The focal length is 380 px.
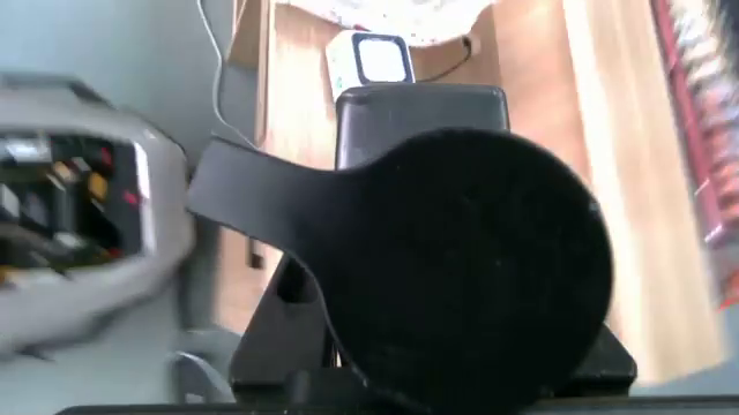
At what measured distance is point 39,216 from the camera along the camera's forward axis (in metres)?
0.793

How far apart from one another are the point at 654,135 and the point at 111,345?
1.197m

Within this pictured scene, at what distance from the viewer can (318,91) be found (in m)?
0.553

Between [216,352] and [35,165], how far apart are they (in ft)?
2.037

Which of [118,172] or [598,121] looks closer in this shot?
[598,121]

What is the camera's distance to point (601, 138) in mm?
438

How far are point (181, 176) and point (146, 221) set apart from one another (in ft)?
0.465

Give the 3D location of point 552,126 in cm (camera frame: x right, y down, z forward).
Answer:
(32.5, -14.3, 66.9)

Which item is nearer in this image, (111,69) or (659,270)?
(659,270)

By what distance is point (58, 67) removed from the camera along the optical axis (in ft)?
3.222

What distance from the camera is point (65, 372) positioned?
2.890 ft

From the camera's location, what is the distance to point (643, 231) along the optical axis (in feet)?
1.465

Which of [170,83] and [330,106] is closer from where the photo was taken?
[330,106]

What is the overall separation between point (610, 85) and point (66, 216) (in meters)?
1.029

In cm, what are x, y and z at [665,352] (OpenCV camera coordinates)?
(33.9, 16.7, 43.0)

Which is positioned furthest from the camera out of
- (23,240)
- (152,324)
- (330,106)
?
(152,324)

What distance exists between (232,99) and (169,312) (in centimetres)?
67.3

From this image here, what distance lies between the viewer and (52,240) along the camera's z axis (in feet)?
2.617

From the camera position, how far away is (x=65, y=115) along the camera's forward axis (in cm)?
81.1

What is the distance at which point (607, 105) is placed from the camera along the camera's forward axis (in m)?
0.451

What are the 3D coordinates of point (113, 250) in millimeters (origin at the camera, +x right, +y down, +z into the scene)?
(-580, 100, 850)

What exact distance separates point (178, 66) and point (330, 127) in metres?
0.858

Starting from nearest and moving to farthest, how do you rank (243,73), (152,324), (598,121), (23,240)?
(598,121), (23,240), (152,324), (243,73)
